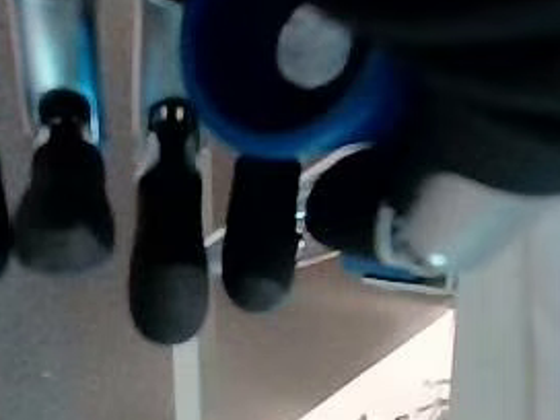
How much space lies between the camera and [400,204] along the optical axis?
0.093 meters

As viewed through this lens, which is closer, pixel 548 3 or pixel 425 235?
pixel 548 3

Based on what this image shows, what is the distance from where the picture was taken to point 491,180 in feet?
0.277

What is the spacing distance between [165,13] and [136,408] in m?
0.672

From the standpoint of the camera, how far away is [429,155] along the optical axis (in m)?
0.087

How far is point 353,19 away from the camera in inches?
2.77

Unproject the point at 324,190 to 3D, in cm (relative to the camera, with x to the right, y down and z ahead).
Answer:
(0.6, -0.3, 10.5)

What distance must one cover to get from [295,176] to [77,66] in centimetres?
4.6

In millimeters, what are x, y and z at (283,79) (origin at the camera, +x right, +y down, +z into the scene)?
(0, -17, 93)

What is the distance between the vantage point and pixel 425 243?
0.094 m

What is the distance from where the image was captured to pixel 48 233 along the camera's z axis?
0.109 meters

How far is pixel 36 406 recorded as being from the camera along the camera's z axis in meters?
0.598

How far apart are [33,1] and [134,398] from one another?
659 mm

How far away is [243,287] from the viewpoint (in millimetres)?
118

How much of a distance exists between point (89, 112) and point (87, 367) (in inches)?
22.87

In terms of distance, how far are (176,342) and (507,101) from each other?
0.065 metres

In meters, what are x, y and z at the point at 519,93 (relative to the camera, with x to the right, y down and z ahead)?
(0.022, -0.010, 0.070)

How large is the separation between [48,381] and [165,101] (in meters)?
0.563

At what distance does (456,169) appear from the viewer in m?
0.086
